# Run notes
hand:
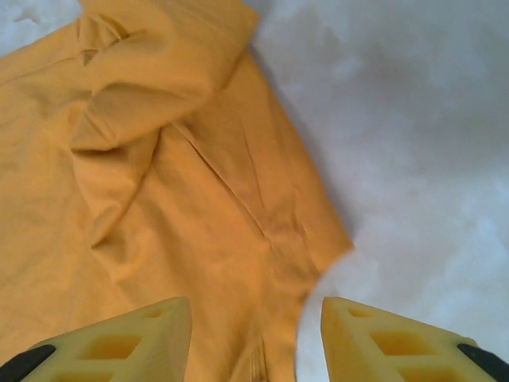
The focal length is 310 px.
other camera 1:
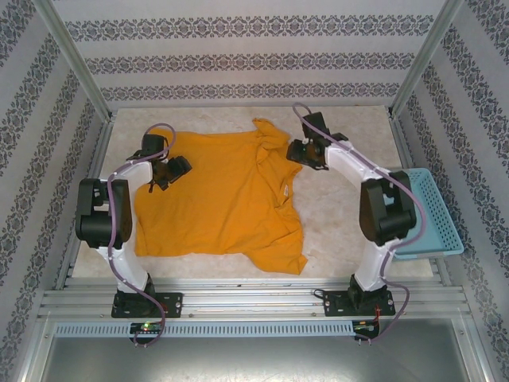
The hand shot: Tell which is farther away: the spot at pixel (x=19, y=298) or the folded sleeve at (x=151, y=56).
spot at pixel (x=19, y=298)
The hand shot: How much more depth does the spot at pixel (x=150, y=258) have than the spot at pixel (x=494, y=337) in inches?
2.0
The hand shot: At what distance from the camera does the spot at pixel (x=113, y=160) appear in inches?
7.3
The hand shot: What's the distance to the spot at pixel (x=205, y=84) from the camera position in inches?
7.1
